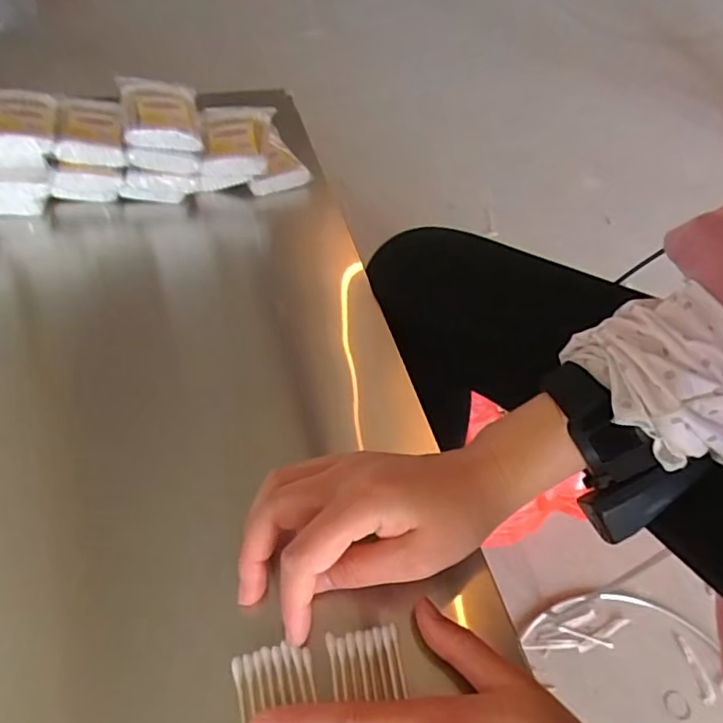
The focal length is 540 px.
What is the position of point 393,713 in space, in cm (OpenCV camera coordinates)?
(1.4, 15.3, 23.6)

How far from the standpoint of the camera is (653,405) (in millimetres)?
259

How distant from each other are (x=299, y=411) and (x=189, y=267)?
7.54 inches

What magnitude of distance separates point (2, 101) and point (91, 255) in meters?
0.130

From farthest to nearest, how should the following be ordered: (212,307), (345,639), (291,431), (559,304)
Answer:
(291,431), (212,307), (559,304), (345,639)

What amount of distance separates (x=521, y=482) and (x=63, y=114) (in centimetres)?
45.1

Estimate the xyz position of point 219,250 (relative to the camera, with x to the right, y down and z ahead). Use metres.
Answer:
(-0.133, -0.104, 0.507)

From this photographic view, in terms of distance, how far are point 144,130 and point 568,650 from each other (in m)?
0.747

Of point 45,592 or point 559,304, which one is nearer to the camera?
point 559,304

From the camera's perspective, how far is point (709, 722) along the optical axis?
0.647 m

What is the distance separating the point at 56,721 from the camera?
506 millimetres

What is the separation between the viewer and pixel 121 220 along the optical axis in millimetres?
478

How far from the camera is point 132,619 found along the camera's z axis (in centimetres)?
56.3

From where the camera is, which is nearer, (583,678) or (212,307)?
(212,307)

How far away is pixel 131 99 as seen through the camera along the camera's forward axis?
44.0cm

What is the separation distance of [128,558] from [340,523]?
426mm

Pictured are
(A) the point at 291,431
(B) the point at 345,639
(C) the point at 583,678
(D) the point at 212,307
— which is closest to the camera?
(B) the point at 345,639

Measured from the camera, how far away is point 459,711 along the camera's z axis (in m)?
0.235

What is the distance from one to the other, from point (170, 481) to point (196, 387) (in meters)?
0.111

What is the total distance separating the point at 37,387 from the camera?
0.528 metres

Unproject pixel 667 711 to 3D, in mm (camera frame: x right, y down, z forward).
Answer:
(370, 423, 656)

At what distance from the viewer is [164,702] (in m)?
0.533

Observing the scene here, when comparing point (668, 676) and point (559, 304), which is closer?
point (559, 304)
